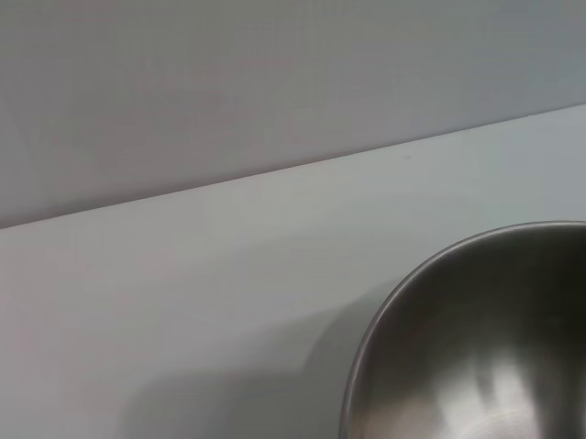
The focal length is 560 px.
Q1. is the surface at (182, 216) further away than 70cm from cam
True or false?
A1. false

Q2. Estimate, in the real 3D scene, the distance from the surface at (128, 143) to the surface at (259, 257). I need it in centimeters. Roughly is fine. Tell me briefly.
A2. Estimated: 11cm.

Q3. What's the distance to the surface at (580, 371) from the camera position? I need it in centimeters. Roughly is fine. Tell me briefly.
A3. Approximately 27cm.

Q4. How far apart, point to point, are the surface at (341, 172) and the surface at (89, 127)? I need it in centimeters. Roughly is fine. Tell me briefly.
A4. Best guess: 17cm.

Q5. what is distance of the surface at (259, 257) to the camera
I need it in centimeters. Roughly is fine. Answer in a sentence.
A5. Its depth is about 35cm.

Q6. What distance is the surface at (341, 172) from the camera at? I need it in centimeters. Roughly is fine. Answer in a sentence.
A6. It's roughly 40cm from the lens.

